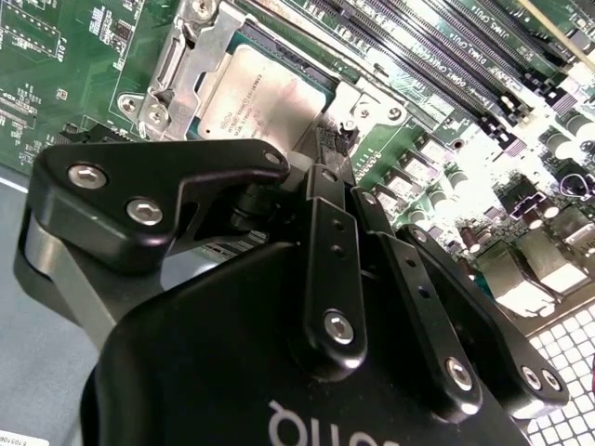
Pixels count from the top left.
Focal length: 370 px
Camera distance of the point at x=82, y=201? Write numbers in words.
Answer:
seven centimetres
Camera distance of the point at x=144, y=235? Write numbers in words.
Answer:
seven centimetres
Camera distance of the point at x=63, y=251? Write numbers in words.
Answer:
seven centimetres
